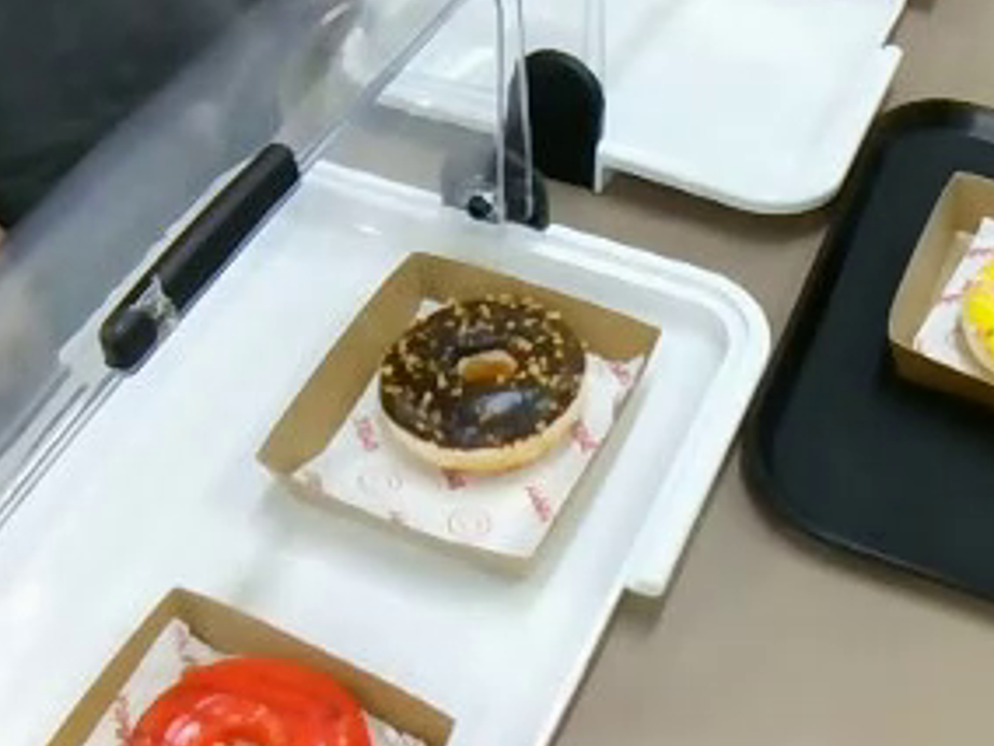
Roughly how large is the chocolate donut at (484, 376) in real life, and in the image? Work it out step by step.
True size ≈ 9.0 cm
Edge pixels: (381, 364), (578, 400)
Apparent size = √((578 - 381)² + (400 - 364)²) = 200 px
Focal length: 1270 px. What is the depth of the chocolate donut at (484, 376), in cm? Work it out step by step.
Distance from the camera = focal length × true size / apparent size = 1270 × 9.0 / 200 = 57.1 cm
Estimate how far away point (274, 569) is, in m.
0.515
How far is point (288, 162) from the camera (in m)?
0.389
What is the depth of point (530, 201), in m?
0.612
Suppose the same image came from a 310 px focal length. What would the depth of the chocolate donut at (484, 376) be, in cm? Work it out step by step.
Distance from the camera = focal length × true size / apparent size = 310 × 9.0 / 200 = 13.9 cm
